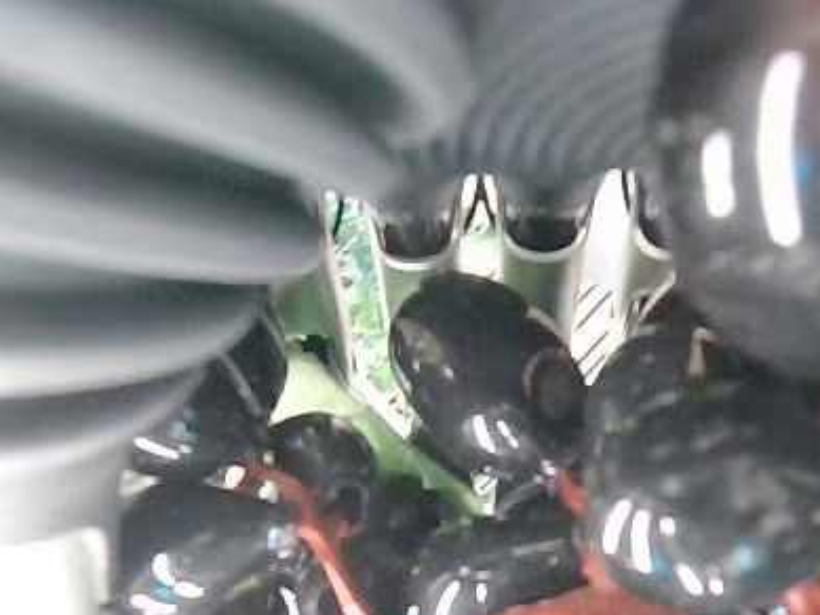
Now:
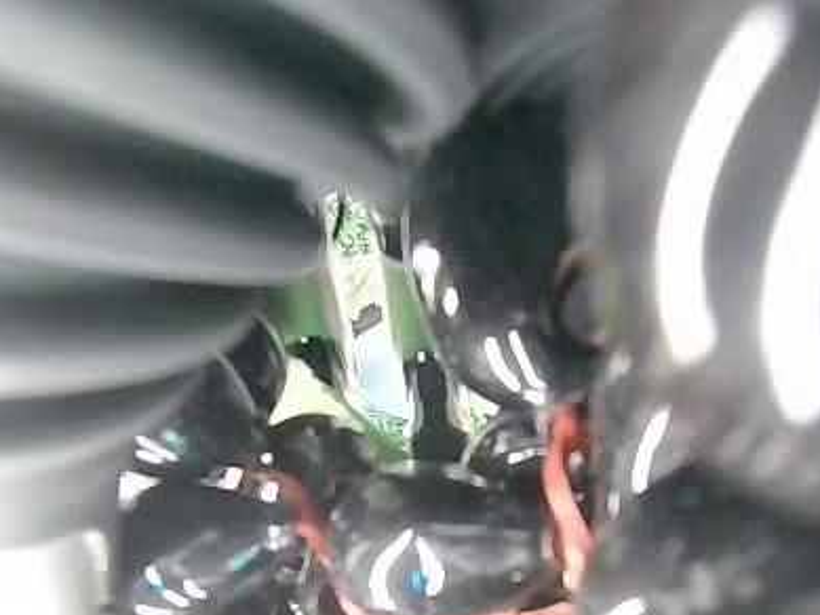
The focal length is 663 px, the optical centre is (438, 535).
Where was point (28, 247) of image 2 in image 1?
on the gripper
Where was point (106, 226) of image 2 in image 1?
on the gripper
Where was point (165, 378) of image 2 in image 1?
on the gripper
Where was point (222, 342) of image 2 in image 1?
on the gripper
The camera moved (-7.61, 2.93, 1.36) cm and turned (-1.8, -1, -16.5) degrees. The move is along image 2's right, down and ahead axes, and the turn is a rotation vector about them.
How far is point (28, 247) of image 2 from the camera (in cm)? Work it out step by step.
In image 1: it moves with the camera, so can't triangulate
Depth by eye ≈ 5.0 cm
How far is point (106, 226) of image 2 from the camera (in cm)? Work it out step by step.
In image 1: it moves with the camera, so can't triangulate
Depth by eye ≈ 5.0 cm
